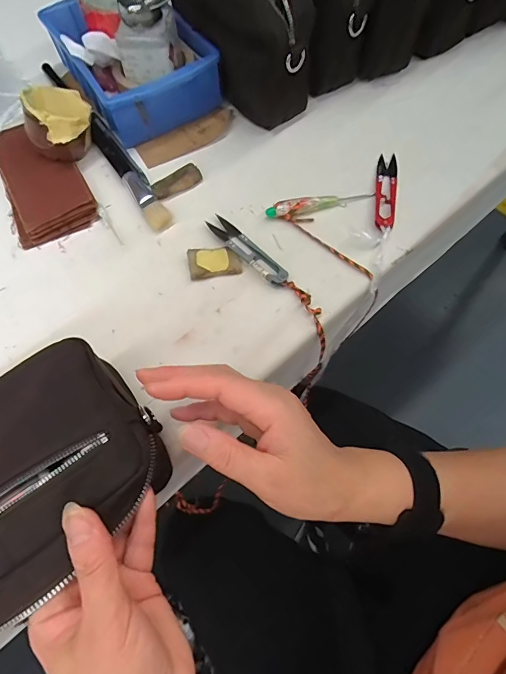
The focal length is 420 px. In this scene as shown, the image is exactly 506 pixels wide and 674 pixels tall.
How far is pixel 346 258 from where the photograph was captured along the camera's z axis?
0.385m

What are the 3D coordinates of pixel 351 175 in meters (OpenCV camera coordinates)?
(0.102, -0.167, 0.436)

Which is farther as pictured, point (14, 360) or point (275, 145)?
point (275, 145)

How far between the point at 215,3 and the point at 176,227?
0.208 meters

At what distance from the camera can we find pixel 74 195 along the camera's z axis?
0.416 meters

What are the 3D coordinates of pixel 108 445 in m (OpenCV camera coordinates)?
(-0.086, 0.064, 0.251)

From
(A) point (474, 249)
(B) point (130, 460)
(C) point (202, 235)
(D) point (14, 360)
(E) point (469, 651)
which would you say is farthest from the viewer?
(A) point (474, 249)

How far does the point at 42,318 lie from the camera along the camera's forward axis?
1.238 ft

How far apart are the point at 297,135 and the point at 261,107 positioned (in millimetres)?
47

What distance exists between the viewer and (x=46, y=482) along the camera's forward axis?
0.237 meters

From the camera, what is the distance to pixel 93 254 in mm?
405

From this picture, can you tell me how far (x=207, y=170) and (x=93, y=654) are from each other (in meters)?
0.405

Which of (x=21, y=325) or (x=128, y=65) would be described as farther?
(x=128, y=65)

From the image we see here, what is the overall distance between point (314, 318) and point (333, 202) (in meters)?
0.128

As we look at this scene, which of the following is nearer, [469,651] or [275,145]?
[469,651]

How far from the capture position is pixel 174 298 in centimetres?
38.0

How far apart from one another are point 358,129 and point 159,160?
0.704 ft

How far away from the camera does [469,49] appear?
51.3 cm

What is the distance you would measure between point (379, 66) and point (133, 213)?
1.062 ft

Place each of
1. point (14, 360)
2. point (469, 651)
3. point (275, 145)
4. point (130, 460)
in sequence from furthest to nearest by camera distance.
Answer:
1. point (275, 145)
2. point (14, 360)
3. point (469, 651)
4. point (130, 460)

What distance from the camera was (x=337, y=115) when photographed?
449 mm

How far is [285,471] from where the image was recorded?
246 millimetres

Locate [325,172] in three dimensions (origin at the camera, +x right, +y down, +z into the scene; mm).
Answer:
(76, -172, 441)
